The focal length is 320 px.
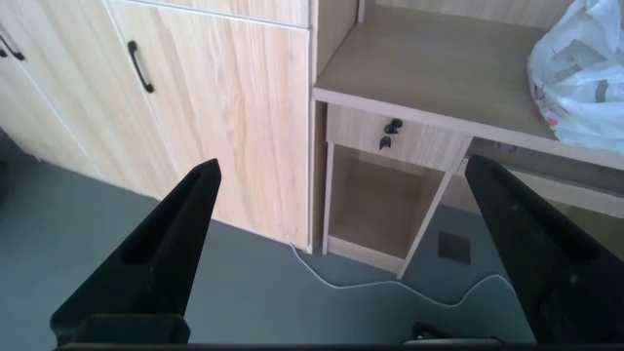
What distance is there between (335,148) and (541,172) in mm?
393

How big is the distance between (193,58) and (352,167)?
1.965ft

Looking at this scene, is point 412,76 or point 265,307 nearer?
point 412,76

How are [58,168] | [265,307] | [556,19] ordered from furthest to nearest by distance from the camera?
[58,168], [265,307], [556,19]

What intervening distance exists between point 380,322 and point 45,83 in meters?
1.115

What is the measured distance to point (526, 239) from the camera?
0.094 m

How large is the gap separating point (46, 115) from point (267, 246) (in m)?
0.769

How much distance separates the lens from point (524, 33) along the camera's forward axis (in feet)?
2.408

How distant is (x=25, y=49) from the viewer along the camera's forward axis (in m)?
0.775

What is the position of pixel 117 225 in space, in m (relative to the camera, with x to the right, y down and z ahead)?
(-0.654, 0.152, 1.086)

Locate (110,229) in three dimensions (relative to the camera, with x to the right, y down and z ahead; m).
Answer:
(-0.673, 0.164, 1.078)

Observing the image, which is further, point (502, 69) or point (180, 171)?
point (180, 171)

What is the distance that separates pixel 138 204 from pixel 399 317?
941 mm

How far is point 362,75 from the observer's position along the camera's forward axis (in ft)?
2.015

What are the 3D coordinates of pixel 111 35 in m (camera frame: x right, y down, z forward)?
(-0.405, -0.295, 0.652)

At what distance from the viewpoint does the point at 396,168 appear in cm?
112.4

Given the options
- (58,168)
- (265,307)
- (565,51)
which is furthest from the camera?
(58,168)

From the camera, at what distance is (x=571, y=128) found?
0.486 metres

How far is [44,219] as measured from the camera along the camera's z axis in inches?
43.08

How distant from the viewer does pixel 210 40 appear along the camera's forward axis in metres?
0.587

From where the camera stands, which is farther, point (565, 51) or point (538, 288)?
point (565, 51)

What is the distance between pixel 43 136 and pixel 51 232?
1.036 feet

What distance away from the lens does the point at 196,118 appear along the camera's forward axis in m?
0.741
